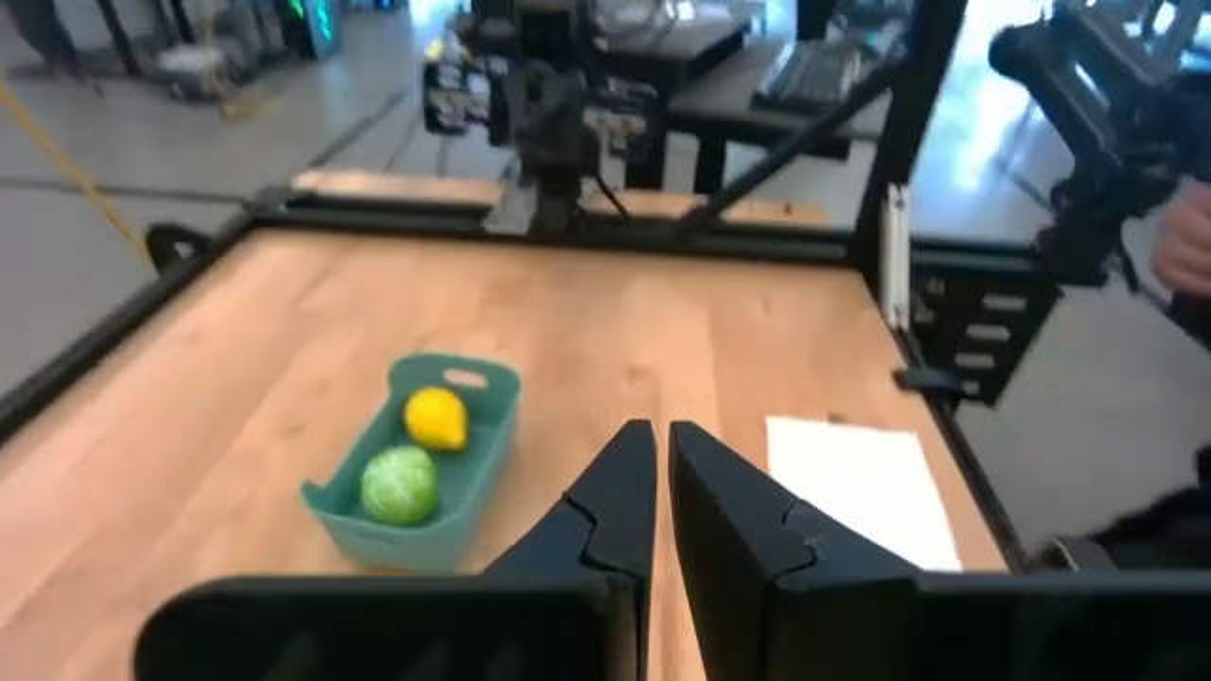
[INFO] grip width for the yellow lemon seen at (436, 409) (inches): 1.8
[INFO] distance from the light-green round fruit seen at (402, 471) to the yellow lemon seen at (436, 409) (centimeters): 6.2
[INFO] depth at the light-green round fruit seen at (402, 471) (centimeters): 38.9
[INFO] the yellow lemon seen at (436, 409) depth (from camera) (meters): 0.441
